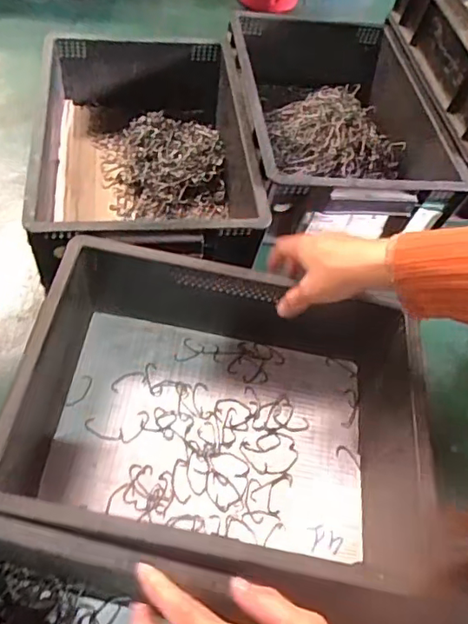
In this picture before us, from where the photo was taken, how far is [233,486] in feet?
1.717

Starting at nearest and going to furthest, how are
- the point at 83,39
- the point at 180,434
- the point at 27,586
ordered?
the point at 27,586, the point at 180,434, the point at 83,39

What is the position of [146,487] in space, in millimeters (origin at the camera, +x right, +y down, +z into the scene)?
(-81, 159, 506)

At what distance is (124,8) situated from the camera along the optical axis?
939 mm

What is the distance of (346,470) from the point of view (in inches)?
21.60

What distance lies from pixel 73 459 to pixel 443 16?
712mm

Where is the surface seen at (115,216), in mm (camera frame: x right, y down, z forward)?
(-149, -120, 661)

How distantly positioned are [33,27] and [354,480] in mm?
865

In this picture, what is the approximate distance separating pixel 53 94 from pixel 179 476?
547 mm

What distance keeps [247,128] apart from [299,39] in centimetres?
26.3

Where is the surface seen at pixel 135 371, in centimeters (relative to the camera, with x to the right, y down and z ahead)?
(-10.3, 6.1, 56.1)

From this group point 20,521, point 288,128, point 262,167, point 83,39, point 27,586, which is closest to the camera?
point 20,521

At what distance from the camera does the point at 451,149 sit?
0.661 meters

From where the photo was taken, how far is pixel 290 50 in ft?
2.618

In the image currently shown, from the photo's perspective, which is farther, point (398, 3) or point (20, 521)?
point (398, 3)

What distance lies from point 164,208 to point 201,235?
0.155 metres

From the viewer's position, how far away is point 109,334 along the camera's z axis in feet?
1.874

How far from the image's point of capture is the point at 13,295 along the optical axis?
1.974 feet

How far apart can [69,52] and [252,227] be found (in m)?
0.384

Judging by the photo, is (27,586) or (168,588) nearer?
(168,588)

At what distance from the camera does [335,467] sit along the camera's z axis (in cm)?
54.9

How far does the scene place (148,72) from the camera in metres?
0.728
